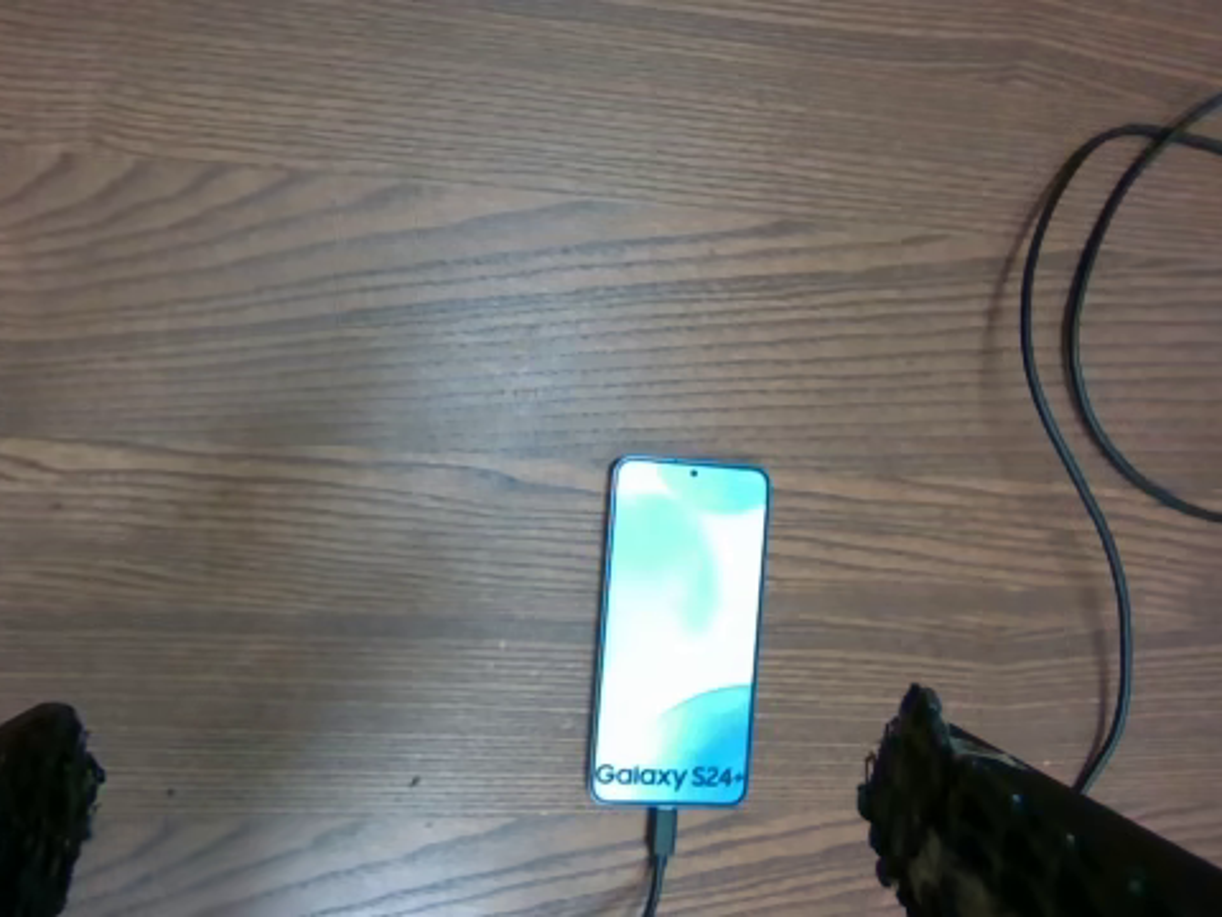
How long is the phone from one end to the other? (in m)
around 0.156 meters

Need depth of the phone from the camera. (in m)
around 0.377 meters

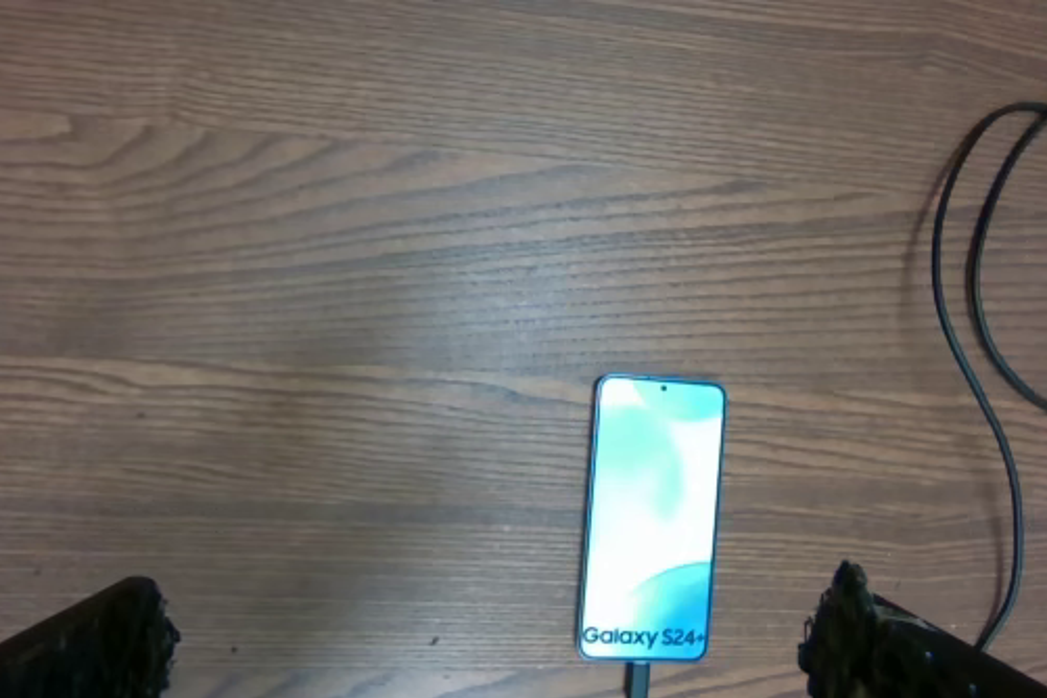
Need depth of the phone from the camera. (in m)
around 0.377 meters

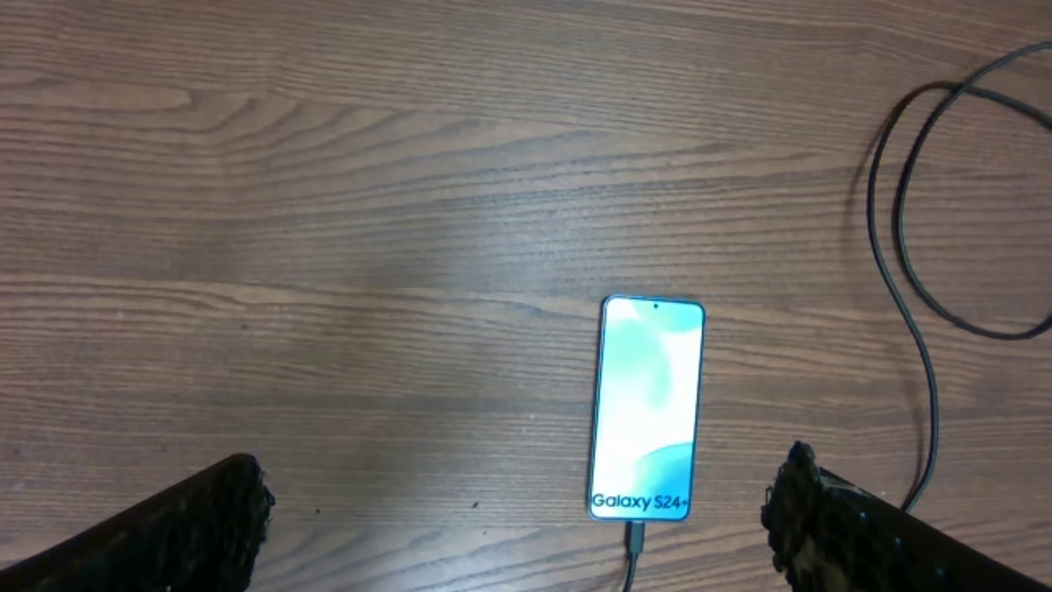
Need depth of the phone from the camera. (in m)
around 0.378 meters

